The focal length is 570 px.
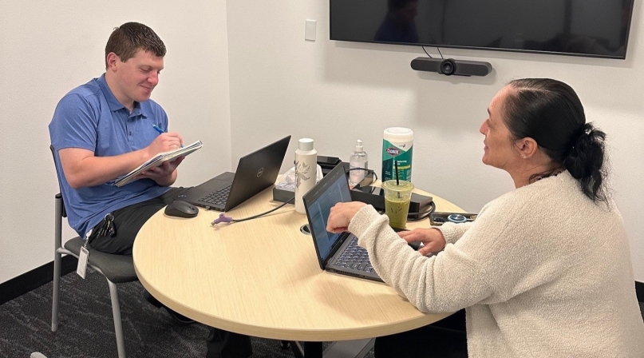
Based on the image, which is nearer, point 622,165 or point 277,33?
point 622,165

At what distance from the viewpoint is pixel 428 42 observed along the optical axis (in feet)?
9.09

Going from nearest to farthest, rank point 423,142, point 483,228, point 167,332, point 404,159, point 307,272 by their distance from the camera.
point 483,228 < point 307,272 < point 404,159 < point 167,332 < point 423,142

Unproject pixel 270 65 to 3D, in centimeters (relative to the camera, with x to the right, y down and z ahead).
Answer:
(-30, -67, 334)

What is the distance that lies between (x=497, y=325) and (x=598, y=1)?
1.76 meters

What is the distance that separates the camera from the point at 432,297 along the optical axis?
3.89 ft

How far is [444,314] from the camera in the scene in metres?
1.23

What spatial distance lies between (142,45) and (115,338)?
118 cm

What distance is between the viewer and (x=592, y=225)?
117cm

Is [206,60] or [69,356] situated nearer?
[69,356]

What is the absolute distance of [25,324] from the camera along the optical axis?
2393 mm

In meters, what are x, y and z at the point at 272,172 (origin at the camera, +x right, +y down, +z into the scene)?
(-0.17, -0.02, 1.92)

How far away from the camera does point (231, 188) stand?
1679 millimetres

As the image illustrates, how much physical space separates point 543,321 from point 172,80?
2.53 meters

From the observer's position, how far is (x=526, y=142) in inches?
49.0

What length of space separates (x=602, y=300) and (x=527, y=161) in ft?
1.08

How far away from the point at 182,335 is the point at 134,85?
1.02 meters

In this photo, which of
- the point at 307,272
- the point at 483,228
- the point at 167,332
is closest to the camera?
the point at 483,228

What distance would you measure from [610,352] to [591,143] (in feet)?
1.43

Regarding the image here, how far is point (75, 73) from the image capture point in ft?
8.71

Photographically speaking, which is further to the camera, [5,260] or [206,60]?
[206,60]

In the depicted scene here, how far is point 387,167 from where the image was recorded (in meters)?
1.91

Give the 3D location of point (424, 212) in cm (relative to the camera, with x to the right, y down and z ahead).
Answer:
(31, 10, 174)
